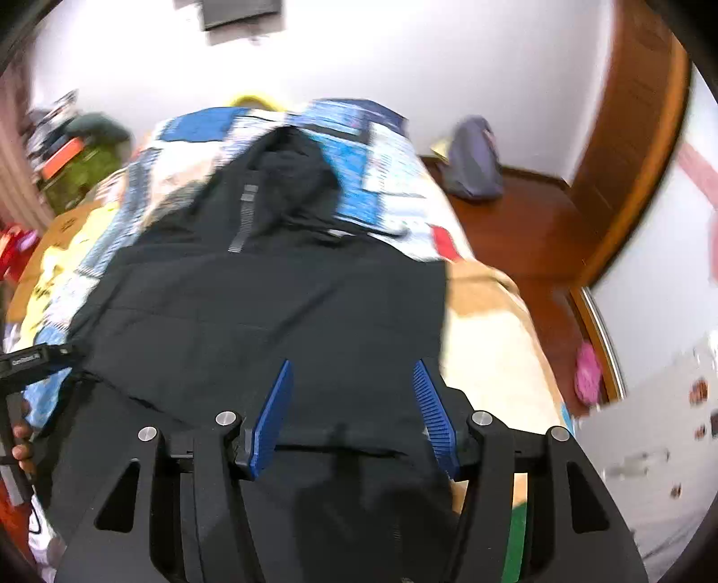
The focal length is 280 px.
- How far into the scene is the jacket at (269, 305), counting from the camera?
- approximately 27.5 centimeters
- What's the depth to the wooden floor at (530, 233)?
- approximately 115.4 centimeters
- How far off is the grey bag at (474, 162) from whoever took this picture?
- approximately 117.6 centimeters
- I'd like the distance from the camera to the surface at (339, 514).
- approximately 14.8 centimeters
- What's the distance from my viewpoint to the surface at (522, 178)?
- approximately 146.4 centimeters
